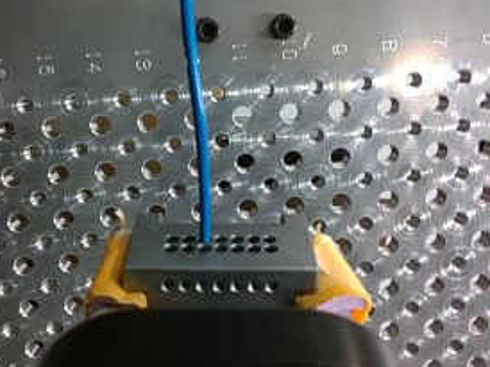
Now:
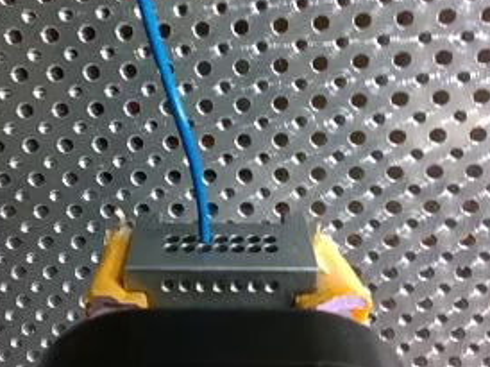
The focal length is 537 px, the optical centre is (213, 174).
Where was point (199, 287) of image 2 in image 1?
moved
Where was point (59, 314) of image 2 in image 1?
out of view
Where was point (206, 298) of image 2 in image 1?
moved
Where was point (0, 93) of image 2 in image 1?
out of view
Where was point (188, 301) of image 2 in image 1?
moved
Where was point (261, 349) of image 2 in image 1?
on the gripper
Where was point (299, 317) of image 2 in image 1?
on the gripper
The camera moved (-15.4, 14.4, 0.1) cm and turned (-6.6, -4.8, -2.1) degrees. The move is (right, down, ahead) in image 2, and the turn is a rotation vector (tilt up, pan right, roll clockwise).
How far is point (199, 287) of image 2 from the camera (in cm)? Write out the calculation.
Same point in image 1: it moved, so can't triangulate
Estimated depth ~ 11.5 cm
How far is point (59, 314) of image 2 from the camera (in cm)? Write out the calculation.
Same point in image 1: out of view, so can't triangulate
Estimated depth ~ 33.8 cm
